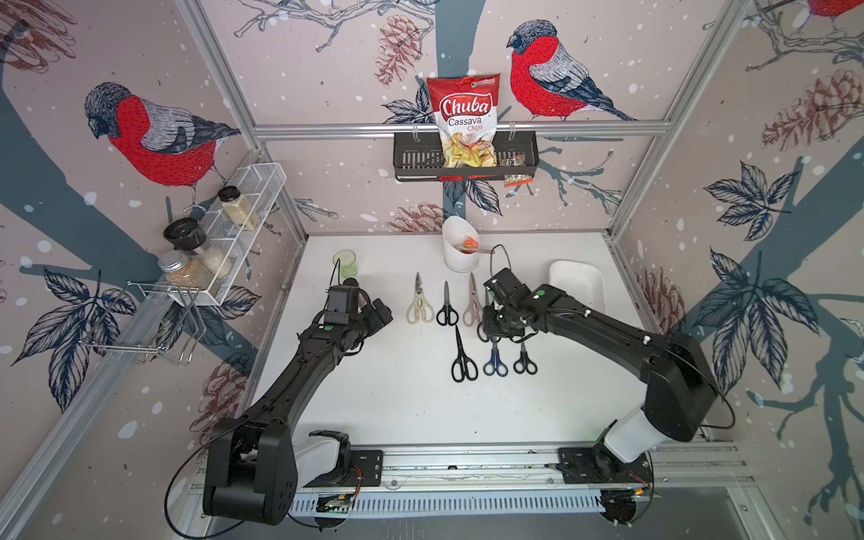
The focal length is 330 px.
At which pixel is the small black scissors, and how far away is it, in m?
(448, 316), 1.002 m
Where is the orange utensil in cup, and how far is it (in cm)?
(470, 245), 109.6 cm
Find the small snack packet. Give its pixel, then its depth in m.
(510, 180), 0.911 m
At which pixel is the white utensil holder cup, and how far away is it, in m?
(461, 242), 1.129 m
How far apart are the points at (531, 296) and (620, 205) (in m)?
0.789
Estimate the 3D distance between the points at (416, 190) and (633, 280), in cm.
82.7
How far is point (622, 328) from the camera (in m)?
0.512
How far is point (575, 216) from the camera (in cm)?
124.5
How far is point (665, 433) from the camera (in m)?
0.477
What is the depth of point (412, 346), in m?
0.933
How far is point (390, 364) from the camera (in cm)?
91.3
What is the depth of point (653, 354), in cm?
45.6
